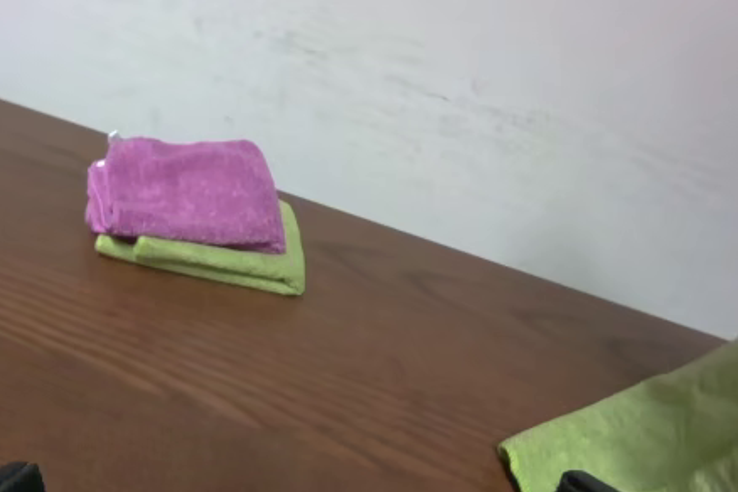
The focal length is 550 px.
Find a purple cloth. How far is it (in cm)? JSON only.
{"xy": [172, 191], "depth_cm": 44.0}
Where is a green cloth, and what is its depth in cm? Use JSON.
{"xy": [265, 272], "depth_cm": 44.1}
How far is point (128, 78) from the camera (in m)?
0.637
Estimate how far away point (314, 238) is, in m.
0.552
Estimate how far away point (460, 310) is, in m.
0.509
